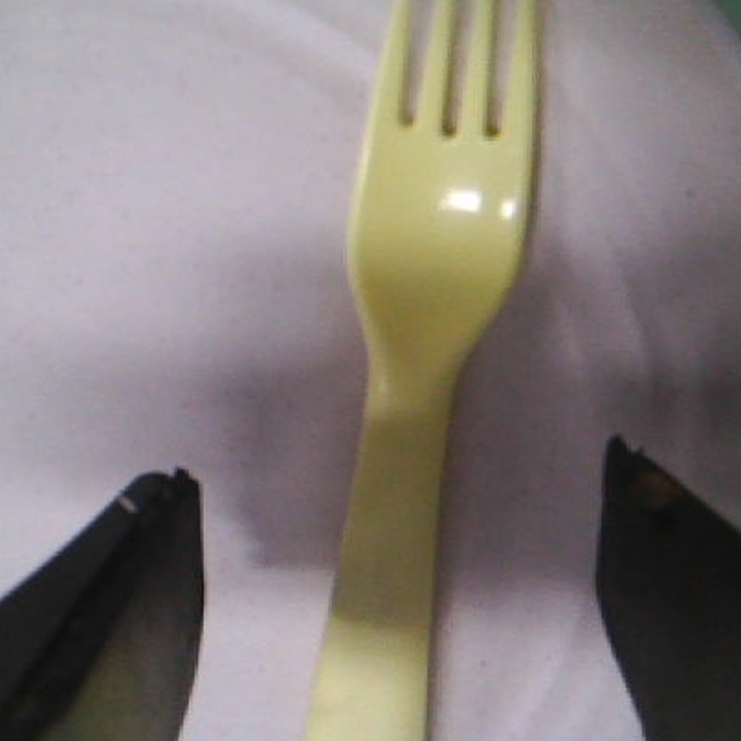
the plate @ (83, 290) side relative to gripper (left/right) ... left
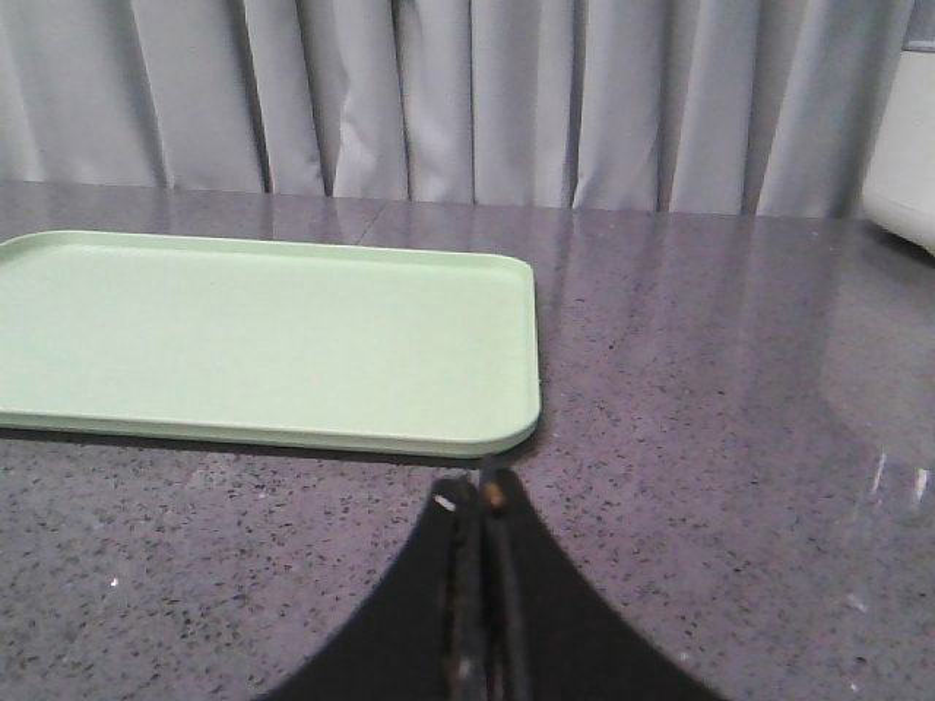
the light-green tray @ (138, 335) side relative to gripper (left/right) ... left
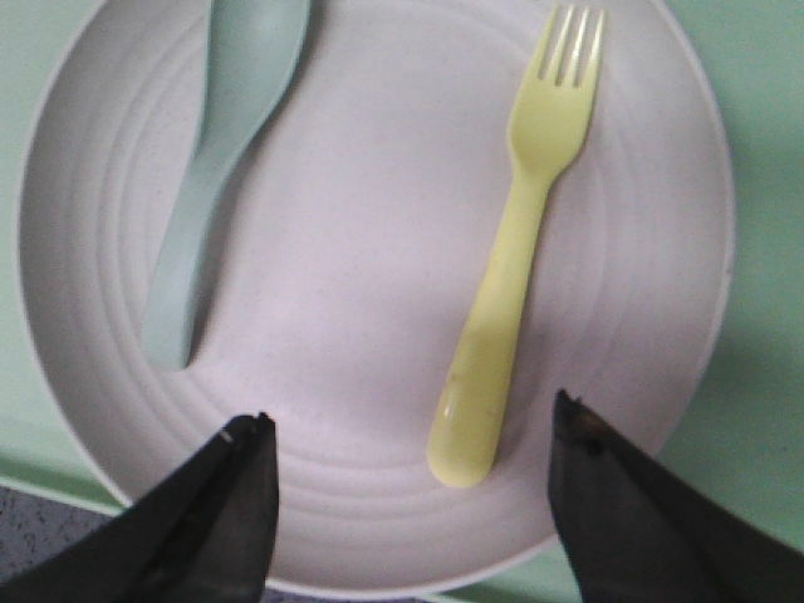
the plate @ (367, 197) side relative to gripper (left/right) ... left
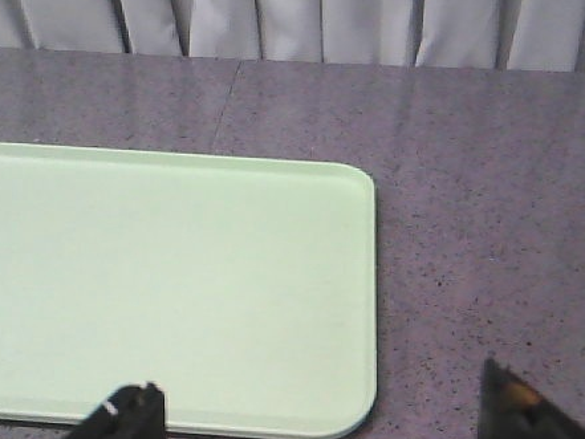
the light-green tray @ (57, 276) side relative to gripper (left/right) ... left
